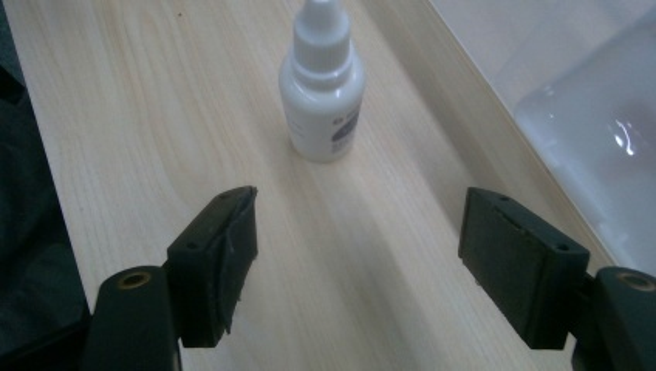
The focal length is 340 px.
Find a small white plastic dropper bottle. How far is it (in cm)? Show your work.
Position in the image: (322, 85)
Endpoints: (279, 81), (364, 81)
Span in the image = 364 - 279 = 85 px
Physical span ~ 2.9 cm
Depth = focal length * physical span / span in the image = 340 * 2.9 / 85 = 11.6 cm
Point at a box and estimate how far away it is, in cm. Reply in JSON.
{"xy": [588, 116], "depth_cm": 10.1}
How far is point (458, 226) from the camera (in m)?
0.153
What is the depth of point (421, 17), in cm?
18.3
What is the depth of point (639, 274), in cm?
6.5
